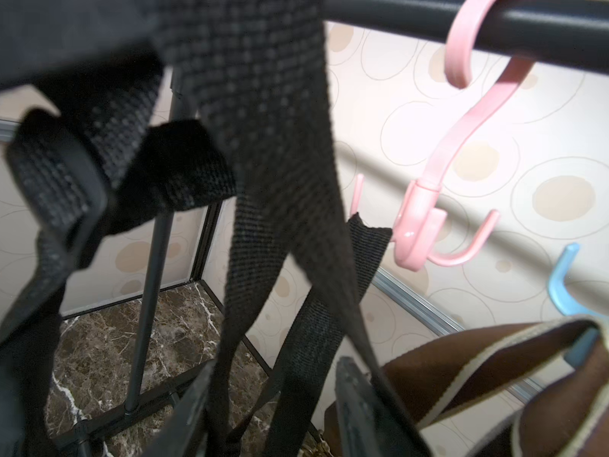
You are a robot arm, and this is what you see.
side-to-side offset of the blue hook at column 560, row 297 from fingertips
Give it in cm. Approximately 14.3 cm right.
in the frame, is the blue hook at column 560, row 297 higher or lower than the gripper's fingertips In the frame, the blue hook at column 560, row 297 appears higher than the gripper's fingertips.
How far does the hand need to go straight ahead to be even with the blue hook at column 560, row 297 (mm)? About 40 mm.
